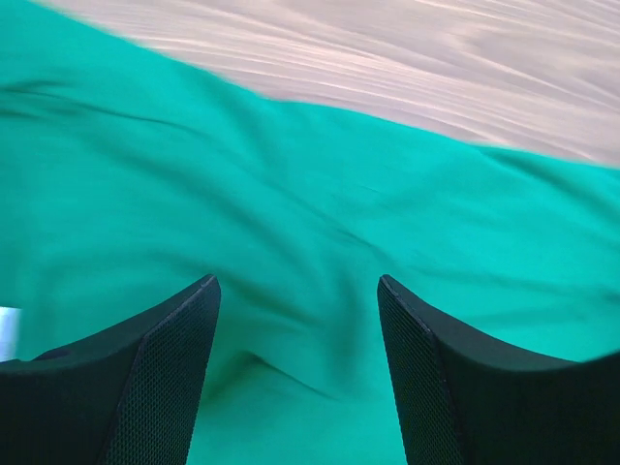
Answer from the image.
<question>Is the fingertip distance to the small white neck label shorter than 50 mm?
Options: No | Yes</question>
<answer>No</answer>
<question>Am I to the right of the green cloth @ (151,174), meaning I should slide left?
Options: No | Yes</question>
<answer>Yes</answer>
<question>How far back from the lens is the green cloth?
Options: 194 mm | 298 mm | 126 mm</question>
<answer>194 mm</answer>
